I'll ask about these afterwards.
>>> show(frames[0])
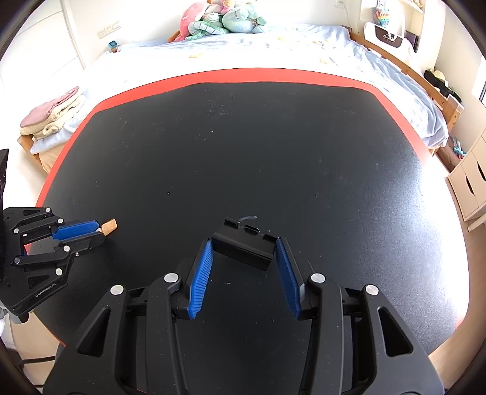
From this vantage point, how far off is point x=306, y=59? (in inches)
about 20.6 inches
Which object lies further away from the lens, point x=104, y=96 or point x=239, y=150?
point x=104, y=96
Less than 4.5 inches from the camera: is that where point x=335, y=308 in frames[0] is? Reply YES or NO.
YES
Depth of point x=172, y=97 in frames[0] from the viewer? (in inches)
about 11.0 inches
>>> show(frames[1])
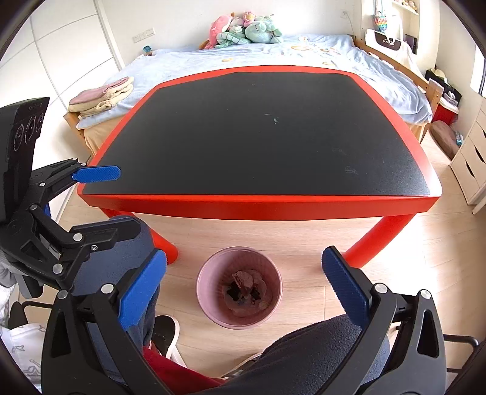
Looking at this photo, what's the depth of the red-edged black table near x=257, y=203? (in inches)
about 8.6 inches
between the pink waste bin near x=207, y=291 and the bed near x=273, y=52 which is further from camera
the bed
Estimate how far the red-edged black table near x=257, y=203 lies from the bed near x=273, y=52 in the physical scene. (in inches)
about 41.4 inches
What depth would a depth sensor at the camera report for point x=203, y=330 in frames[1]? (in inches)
about 20.0 inches
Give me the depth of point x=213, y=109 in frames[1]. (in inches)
about 13.8 inches
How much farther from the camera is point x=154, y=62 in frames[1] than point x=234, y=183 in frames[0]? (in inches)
30.4 inches
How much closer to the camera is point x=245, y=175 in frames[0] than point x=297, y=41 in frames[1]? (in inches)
33.2 inches
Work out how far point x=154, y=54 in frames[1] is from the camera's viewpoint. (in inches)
about 47.4 inches
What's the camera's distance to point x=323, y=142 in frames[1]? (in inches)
about 10.1 inches
